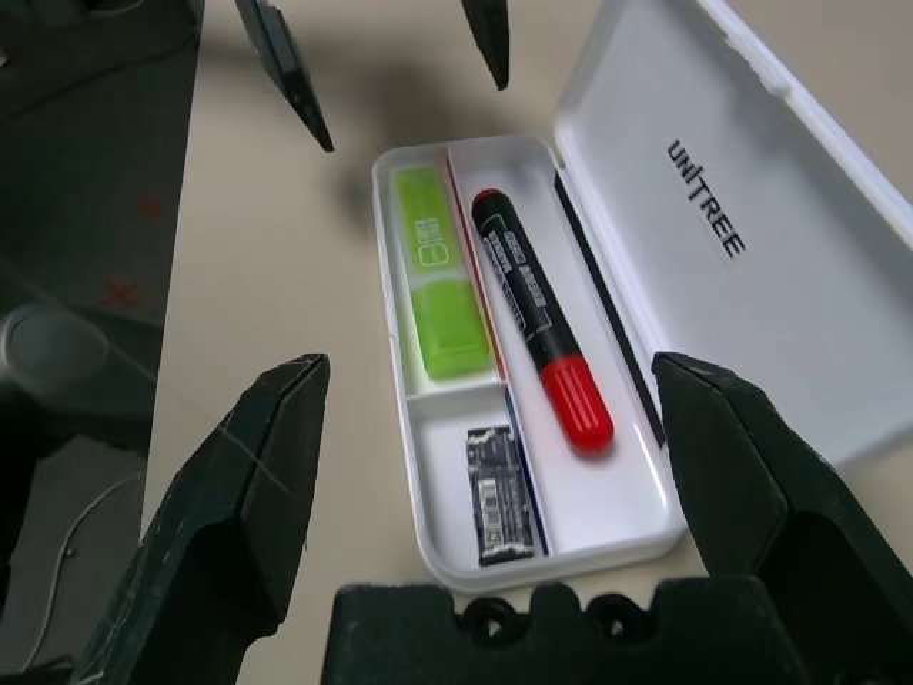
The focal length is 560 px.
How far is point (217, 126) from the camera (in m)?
0.30
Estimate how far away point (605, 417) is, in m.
0.19
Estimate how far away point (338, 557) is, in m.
0.18
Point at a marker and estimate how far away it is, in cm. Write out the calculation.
Location: (565, 377)
Opposite edges: (520, 330), (561, 313)
Apparent size = √((561 - 520)² + (330 - 313)²) = 44 px
Physical size ≈ 1.6 cm
Depth = focal length · physical size / apparent size = 560 · 1.6 / 44 = 20.4 cm
